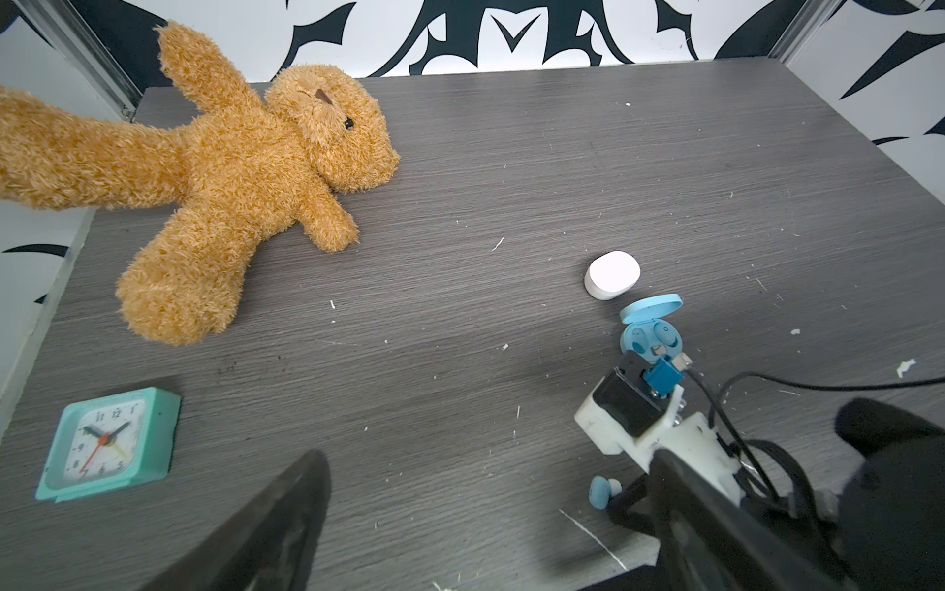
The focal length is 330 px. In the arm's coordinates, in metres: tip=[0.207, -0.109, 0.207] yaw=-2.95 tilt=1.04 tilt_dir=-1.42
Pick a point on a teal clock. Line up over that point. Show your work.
Teal clock: at (113, 442)
Where the gripper would land: (462, 498)
Offset right in the image ≈ -0.255 m
Offset up in the image ≈ 0.032 m
Image right, in the arm's axes = (cos(yaw), sin(yaw)) = (cos(-2.95), sin(-2.95)) = (-0.982, -0.190)
Image up, in the arm's axes = (-sin(yaw), cos(yaw)) = (0.190, -0.982)
Move = offset right · image right + offset up · image up = -0.255 · (-0.982, -0.190) + 0.032 · (0.190, -0.982) = (0.256, 0.017) m
Target = tip + move = (0.207, -0.109) + (0.256, 0.017) = (0.463, -0.092) m
Length of the move = √(0.256² + 0.017²) = 0.257 m
Already lined up (within 0.02 m)? 0.257 ≥ 0.02, so no
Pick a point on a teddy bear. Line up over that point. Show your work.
Teddy bear: at (251, 167)
Where the gripper would land: (462, 498)
Offset right in the image ≈ -0.209 m
Offset up in the image ≈ 0.246 m
Image right, in the arm's axes = (cos(yaw), sin(yaw)) = (cos(-2.95), sin(-2.95)) = (-0.982, -0.190)
Image up, in the arm's axes = (-sin(yaw), cos(yaw)) = (0.190, -0.982)
Move = offset right · image right + offset up · image up = -0.209 · (-0.982, -0.190) + 0.246 · (0.190, -0.982) = (0.252, -0.202) m
Target = tip + move = (0.207, -0.109) + (0.252, -0.202) = (0.459, -0.311) m
Length of the move = √(0.252² + (-0.202)²) = 0.323 m
Already lined up (within 0.02 m)? 0.323 ≥ 0.02, so no
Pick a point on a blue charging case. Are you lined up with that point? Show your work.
Blue charging case: at (647, 331)
Where the gripper would land: (462, 498)
Offset right in the image ≈ 0.178 m
Offset up in the image ≈ 0.130 m
Image right, in the arm's axes = (cos(yaw), sin(yaw)) = (cos(-2.95), sin(-2.95)) = (-0.982, -0.190)
Image up, in the arm's axes = (-sin(yaw), cos(yaw)) = (0.190, -0.982)
Move = offset right · image right + offset up · image up = 0.178 · (-0.982, -0.190) + 0.130 · (0.190, -0.982) = (-0.150, -0.161) m
Target = tip + move = (0.207, -0.109) + (-0.150, -0.161) = (0.057, -0.270) m
Length of the move = √((-0.150)² + (-0.161)²) = 0.220 m
Lined up (within 0.02 m)? 0.220 ≥ 0.02, so no
